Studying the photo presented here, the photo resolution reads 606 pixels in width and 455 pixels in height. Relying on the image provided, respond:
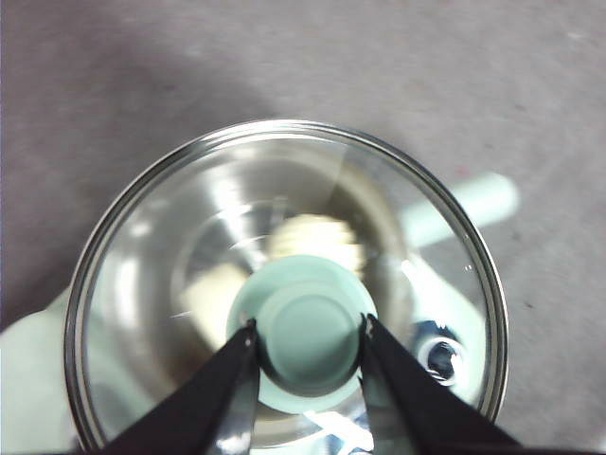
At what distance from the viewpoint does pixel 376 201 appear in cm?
18.6

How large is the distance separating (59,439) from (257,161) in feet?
0.659

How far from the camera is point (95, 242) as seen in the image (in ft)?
0.501

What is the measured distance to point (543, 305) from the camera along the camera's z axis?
38.4 cm

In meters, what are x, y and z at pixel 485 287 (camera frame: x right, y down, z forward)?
(0.066, 0.023, 0.164)

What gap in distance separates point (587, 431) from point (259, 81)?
417 millimetres

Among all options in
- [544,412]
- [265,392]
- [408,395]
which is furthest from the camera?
[544,412]

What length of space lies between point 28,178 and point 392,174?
310 millimetres

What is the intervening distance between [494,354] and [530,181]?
0.968 ft

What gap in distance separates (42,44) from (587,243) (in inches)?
20.29

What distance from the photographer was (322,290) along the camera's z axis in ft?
0.375

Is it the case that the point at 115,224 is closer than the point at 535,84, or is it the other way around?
the point at 115,224

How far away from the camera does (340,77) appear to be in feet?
1.303

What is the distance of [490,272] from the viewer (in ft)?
0.536

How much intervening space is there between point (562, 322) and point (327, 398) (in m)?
0.346

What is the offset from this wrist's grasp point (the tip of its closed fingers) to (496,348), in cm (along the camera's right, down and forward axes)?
(6.7, 1.5, 3.5)

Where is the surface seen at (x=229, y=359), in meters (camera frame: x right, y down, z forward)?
(-0.018, 0.029, 0.096)

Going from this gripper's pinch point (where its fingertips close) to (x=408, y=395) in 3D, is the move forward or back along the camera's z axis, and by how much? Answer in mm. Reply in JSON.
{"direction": "back", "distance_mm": 42}

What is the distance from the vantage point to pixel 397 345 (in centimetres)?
10.1

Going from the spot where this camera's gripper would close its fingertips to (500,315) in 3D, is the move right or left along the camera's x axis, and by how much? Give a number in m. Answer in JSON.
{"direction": "right", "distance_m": 0.070}

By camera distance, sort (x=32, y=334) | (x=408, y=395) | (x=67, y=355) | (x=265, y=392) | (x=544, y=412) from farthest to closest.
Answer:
(x=544, y=412) → (x=32, y=334) → (x=67, y=355) → (x=265, y=392) → (x=408, y=395)

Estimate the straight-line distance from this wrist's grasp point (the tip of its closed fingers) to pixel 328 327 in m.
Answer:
0.012

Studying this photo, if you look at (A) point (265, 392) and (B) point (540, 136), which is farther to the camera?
(B) point (540, 136)

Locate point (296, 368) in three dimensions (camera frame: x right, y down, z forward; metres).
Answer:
(-0.003, 0.036, 0.110)

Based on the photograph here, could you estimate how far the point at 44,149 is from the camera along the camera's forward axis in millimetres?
353

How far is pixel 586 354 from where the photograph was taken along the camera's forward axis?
0.381 m
